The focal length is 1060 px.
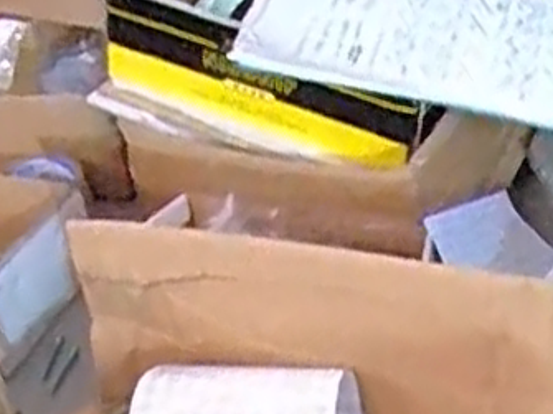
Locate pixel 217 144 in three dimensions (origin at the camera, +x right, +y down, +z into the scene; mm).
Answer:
(-54, -58, 978)

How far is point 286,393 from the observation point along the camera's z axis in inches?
24.35

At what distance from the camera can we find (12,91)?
1.022 meters

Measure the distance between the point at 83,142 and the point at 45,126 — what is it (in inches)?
1.60

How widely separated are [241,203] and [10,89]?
268 mm

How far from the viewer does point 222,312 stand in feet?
2.184

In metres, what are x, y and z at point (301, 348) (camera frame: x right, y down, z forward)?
(0.015, 0.088, 0.657)

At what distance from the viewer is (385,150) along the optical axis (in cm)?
91.2

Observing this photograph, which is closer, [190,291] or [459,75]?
[190,291]

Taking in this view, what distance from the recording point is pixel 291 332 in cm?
65.3

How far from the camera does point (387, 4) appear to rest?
923 millimetres

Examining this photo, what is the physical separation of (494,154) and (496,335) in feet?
1.238

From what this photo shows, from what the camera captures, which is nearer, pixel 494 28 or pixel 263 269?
pixel 263 269

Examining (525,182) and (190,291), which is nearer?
(190,291)

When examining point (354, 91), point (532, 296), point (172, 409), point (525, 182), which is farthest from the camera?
point (525, 182)

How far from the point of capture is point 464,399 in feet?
2.047

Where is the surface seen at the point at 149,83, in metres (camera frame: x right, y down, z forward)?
(-0.114, -0.112, 0.965)

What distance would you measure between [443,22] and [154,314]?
15.31 inches

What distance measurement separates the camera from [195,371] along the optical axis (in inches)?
25.75

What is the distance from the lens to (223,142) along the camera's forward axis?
3.195 feet

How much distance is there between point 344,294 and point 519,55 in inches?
13.88

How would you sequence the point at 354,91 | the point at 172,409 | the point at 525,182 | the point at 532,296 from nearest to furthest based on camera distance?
1. the point at 532,296
2. the point at 172,409
3. the point at 354,91
4. the point at 525,182

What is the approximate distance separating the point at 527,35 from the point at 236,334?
40.8 cm
